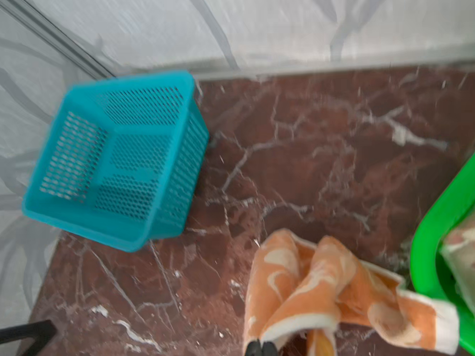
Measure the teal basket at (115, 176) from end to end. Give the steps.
Physical size ≈ 26.0 cm
Edges: (94, 240), (149, 75)
Size in pixels = sqrt((149 - 94)^2 + (240 - 75)^2) = 174 px
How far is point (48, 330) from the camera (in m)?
0.208
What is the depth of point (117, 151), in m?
0.553
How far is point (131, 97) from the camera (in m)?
0.450
